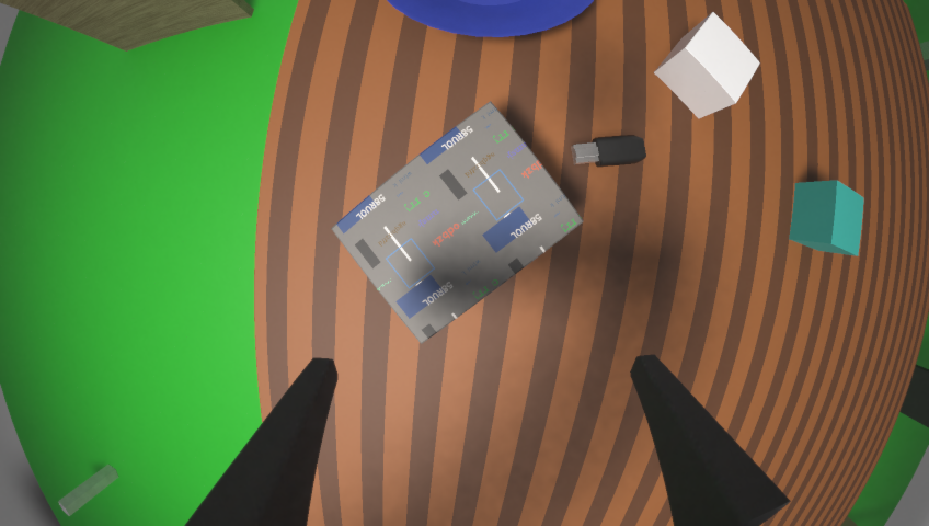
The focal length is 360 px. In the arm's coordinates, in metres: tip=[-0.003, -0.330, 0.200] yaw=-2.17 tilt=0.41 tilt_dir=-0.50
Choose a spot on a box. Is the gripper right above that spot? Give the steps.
Box: pixel (457, 223)
Where the gripper would land: (483, 298)
Gap right in the picture: about -0.014 m
Gap up in the picture: about 0.047 m
Picture right, in the arm's axes = (cos(yaw), sin(yaw)) = (cos(-2.17), sin(-2.17)) = (-0.564, -0.826)
Picture up, in the arm's axes = (-sin(yaw), cos(yaw)) = (0.826, -0.564)
Move = gap right * picture right + gap up * picture up = -0.014 * (-0.564, -0.826) + 0.047 * (0.826, -0.564) = (0.047, -0.015) m
Target = tip + move = (-0.003, -0.330) + (0.047, -0.015) = (0.044, -0.345) m
Distance to move = sqrt(0.047^2 + (-0.015)^2) = 0.049 m
Lined up (within 0.02 m)? 0.049 >= 0.02, so no
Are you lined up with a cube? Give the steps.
Cube: pixel (708, 67)
Where the gripper would land: (483, 298)
Gap right in the picture: about 0.135 m
Gap up in the picture: about 0.147 m
Picture right, in the arm's axes = (cos(yaw), sin(yaw)) = (cos(-2.17), sin(-2.17)) = (-0.564, -0.826)
Picture up, in the arm's axes = (-sin(yaw), cos(yaw)) = (0.826, -0.564)
Move = gap right * picture right + gap up * picture up = 0.135 * (-0.564, -0.826) + 0.147 * (0.826, -0.564) = (0.045, -0.194) m
Target = tip + move = (-0.003, -0.330) + (0.045, -0.194) = (0.042, -0.524) m
Distance to move = sqrt(0.045^2 + (-0.194)^2) = 0.199 m
Lined up (within 0.02 m)? 0.199 >= 0.02, so no
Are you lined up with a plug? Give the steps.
Plug: pixel (610, 151)
Where the gripper would land: (483, 298)
Gap right in the picture: about 0.077 m
Gap up in the picture: about 0.093 m
Picture right, in the arm's axes = (cos(yaw), sin(yaw)) = (cos(-2.17), sin(-2.17)) = (-0.564, -0.826)
Picture up, in the arm's axes = (-sin(yaw), cos(yaw)) = (0.826, -0.564)
Move = gap right * picture right + gap up * picture up = 0.077 * (-0.564, -0.826) + 0.093 * (0.826, -0.564) = (0.033, -0.116) m
Target = tip + move = (-0.003, -0.330) + (0.033, -0.116) = (0.030, -0.446) m
Distance to move = sqrt(0.033^2 + (-0.116)^2) = 0.121 m
Lined up (within 0.02 m)? 0.121 >= 0.02, so no
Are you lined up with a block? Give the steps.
Block: pixel (827, 217)
Where the gripper would land: (483, 298)
Gap right in the picture: about 0.258 m
Gap up in the picture: about 0.062 m
Picture right, in the arm's axes = (cos(yaw), sin(yaw)) = (cos(-2.17), sin(-2.17)) = (-0.564, -0.826)
Picture up, in the arm's axes = (-sin(yaw), cos(yaw)) = (0.826, -0.564)
Move = gap right * picture right + gap up * picture up = 0.258 * (-0.564, -0.826) + 0.062 * (0.826, -0.564) = (-0.094, -0.248) m
Target = tip + move = (-0.003, -0.330) + (-0.094, -0.248) = (-0.097, -0.578) m
Distance to move = sqrt((-0.094)^2 + (-0.248)^2) = 0.265 m
Lined up (within 0.02 m)? 0.265 >= 0.02, so no
